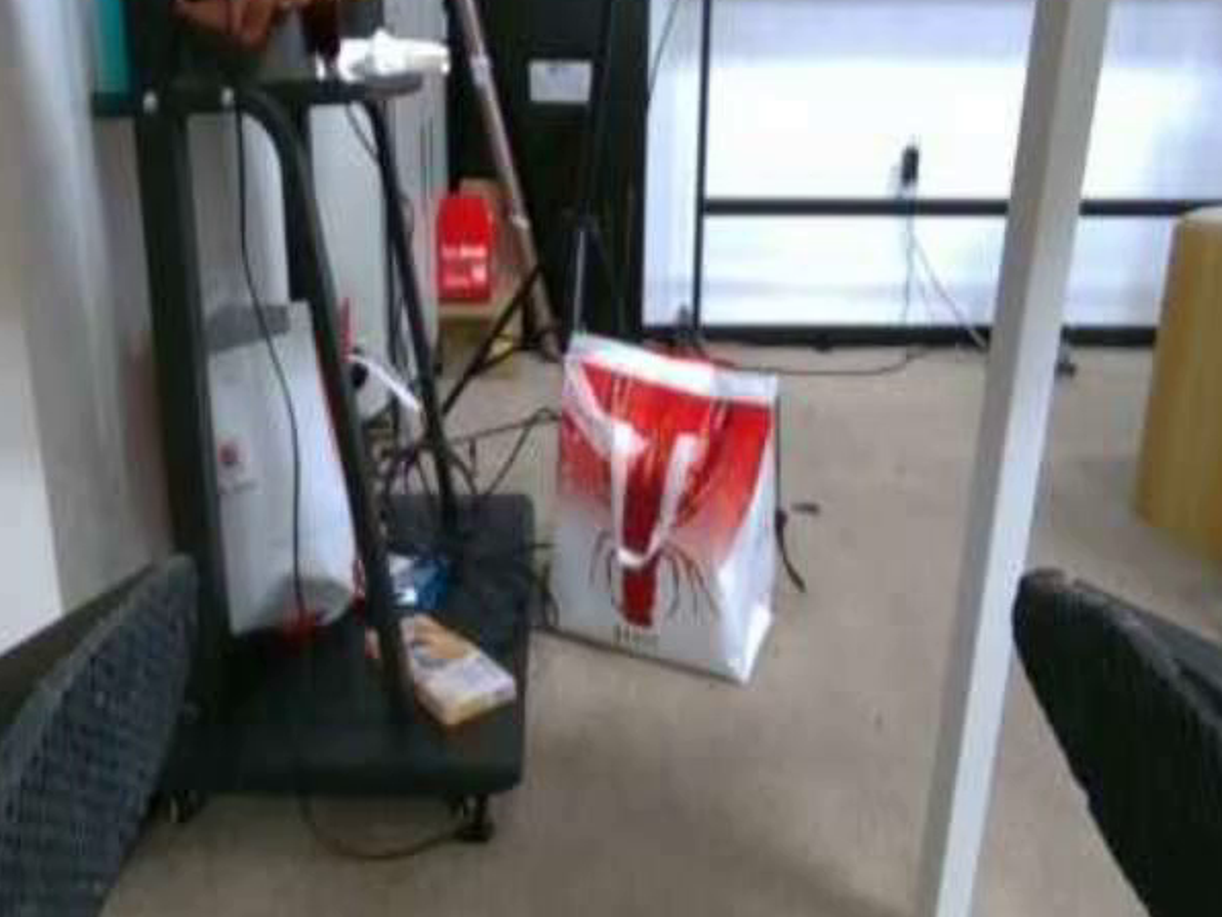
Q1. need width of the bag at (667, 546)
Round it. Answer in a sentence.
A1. The true width of the bag at (667, 546) is 0.3 m.

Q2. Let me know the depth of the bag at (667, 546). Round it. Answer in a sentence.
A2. From the viewpoint of this photo, the bag at (667, 546) is 1.3 m away.

